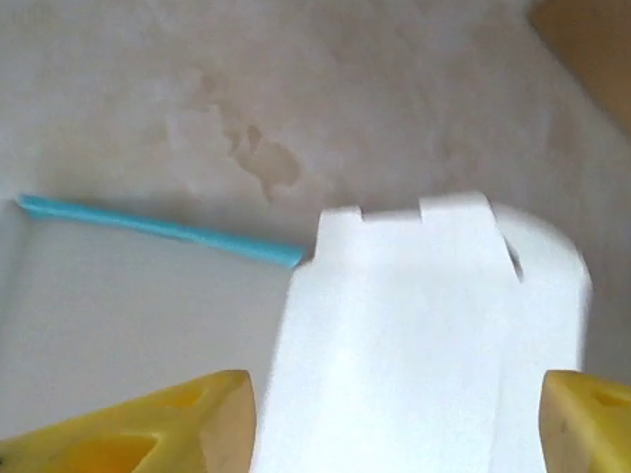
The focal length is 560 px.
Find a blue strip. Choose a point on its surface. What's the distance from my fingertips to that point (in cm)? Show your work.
Where the fingertips would meet: pixel (399, 398), depth: about 9.3 cm
Blue strip: pixel (43, 209), depth: about 26.2 cm
Ahead = object depth - fingertip depth = 26.2 - 9.3 = 16.9 cm
Right of the fingertips: about -16.9 cm
Down from the fingertips: about -2.5 cm
Straight-line distance = sqrt(ahead^2 + right^2 + down^2) = sqrt(16.9^2 + (-16.9)^2 + (-2.5)^2) = 24.0 cm
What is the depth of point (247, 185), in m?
0.300
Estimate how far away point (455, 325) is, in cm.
19.0
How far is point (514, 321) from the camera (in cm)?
17.1
